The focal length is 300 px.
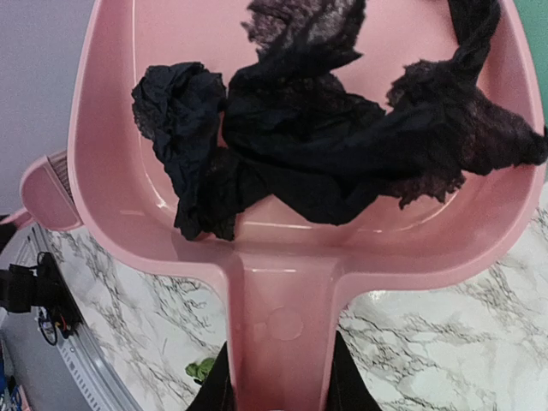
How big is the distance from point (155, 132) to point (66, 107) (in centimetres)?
60.8

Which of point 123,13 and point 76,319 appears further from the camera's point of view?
point 76,319

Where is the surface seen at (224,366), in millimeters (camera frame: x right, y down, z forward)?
(-12, 46, 74)

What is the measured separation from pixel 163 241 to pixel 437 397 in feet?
1.201

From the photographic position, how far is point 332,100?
0.262ft

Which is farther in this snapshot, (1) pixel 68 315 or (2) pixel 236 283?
(1) pixel 68 315

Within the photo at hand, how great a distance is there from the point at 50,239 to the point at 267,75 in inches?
27.21

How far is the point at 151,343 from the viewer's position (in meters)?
0.394

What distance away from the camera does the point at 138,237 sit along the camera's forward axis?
8.0cm

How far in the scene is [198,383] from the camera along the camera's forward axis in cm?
34.1

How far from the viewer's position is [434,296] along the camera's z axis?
0.300 m

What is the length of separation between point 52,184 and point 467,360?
1.675 ft

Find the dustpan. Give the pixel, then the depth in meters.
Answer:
[283,282], 0.067 meters

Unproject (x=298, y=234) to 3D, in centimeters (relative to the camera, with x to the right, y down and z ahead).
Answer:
(1.0, 1.0, 9.1)

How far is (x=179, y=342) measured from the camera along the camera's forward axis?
0.381 metres

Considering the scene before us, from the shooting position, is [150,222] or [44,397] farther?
[44,397]

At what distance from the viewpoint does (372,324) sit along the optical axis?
0.314 metres

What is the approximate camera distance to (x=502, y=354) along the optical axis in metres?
0.246
